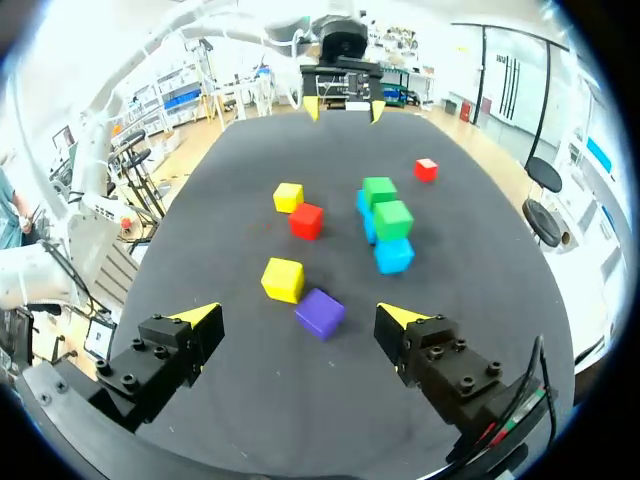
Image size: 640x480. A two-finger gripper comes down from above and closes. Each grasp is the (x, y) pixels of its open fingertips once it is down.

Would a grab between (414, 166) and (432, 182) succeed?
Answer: Yes

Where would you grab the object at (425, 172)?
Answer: [[409, 174], [439, 173]]

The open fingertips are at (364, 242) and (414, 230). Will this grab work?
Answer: Yes

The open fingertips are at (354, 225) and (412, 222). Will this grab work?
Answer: Yes

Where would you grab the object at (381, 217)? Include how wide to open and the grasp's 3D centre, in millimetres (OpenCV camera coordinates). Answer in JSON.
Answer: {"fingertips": [[350, 221], [420, 229]], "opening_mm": 82, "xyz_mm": [90, -8, 224]}

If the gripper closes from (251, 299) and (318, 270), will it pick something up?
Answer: Yes

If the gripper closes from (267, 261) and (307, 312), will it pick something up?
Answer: No

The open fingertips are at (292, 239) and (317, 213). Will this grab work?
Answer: Yes

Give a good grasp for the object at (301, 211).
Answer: [[276, 224], [338, 223]]

